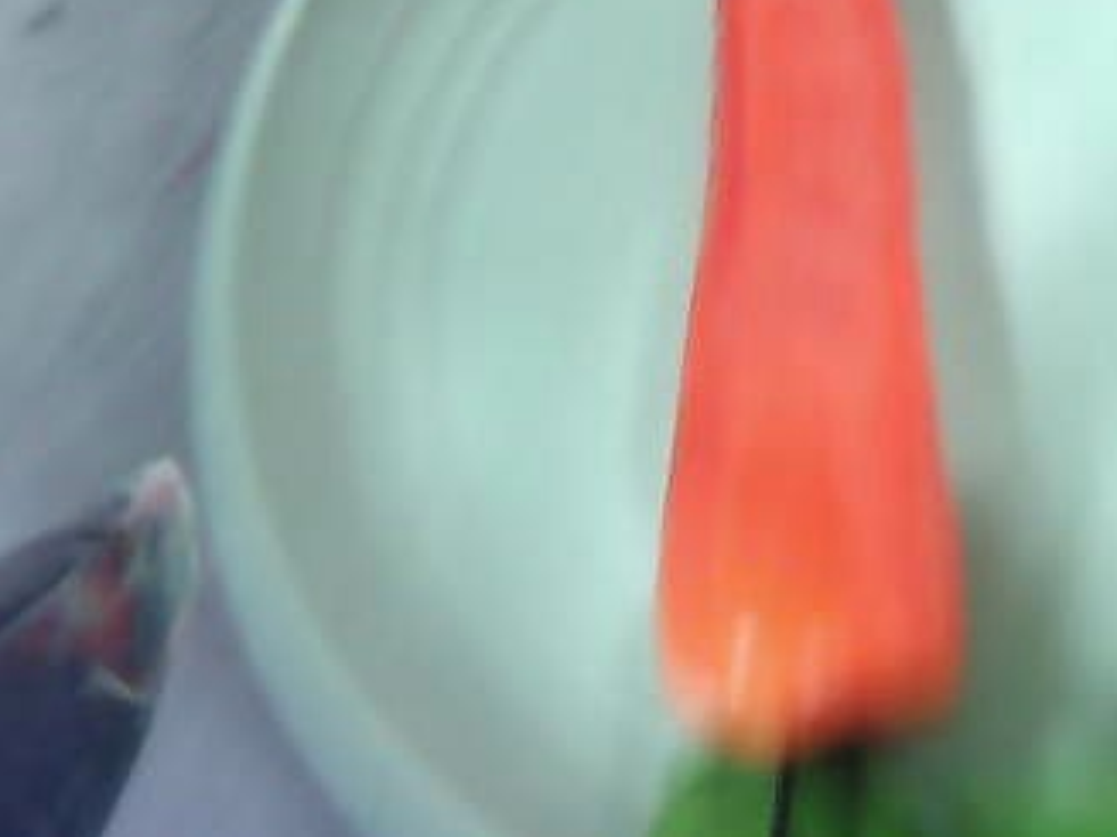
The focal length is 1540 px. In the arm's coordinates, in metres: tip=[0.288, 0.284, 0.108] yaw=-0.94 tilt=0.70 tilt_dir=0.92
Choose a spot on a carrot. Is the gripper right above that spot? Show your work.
Carrot: at (807, 329)
Spot straight below the gripper: (822, 566)
Offset right in the picture ≈ -0.002 m
Offset up in the picture ≈ 0.029 m
Picture right, in the arm's axes = (cos(yaw), sin(yaw)) = (cos(-0.94), sin(-0.94)) = (0.590, -0.808)
Picture up, in the arm's axes = (-sin(yaw), cos(yaw)) = (0.808, 0.590)
Move = offset right × picture right + offset up × picture up = -0.002 × (0.590, -0.808) + 0.029 × (0.808, 0.590) = (0.022, 0.019) m
Target = tip + move = (0.288, 0.284) + (0.022, 0.019) = (0.310, 0.303) m
Length of the move = √(0.022² + 0.019²) = 0.029 m
Lined up (within 0.02 m)? 0.029 ≥ 0.02, so no
